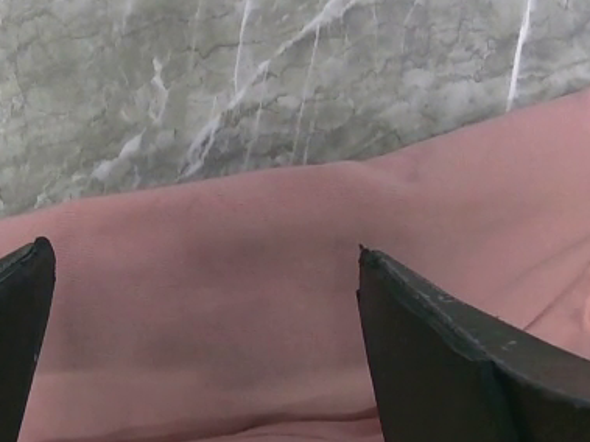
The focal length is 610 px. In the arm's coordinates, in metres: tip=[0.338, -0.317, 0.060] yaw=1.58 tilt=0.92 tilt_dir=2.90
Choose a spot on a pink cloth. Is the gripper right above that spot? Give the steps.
Pink cloth: at (201, 424)
Where the gripper would land: (176, 248)
Offset right in the picture ≈ 0.009 m
Offset up in the picture ≈ -0.053 m
Picture right, in the arm's axes = (cos(yaw), sin(yaw)) = (cos(1.58), sin(1.58)) = (-0.009, 1.000)
Picture up, in the arm's axes = (-sin(yaw), cos(yaw)) = (-1.000, -0.009)
Move = offset right × picture right + offset up × picture up = 0.009 × (-0.009, 1.000) + (-0.053) × (-1.000, -0.009) = (0.053, 0.009) m
New position = tip + move = (0.338, -0.317) + (0.053, 0.009) = (0.391, -0.308) m
Distance to move = √(0.053² + 0.009²) = 0.054 m
Lined up (within 0.02 m)? 0.054 ≥ 0.02, so no
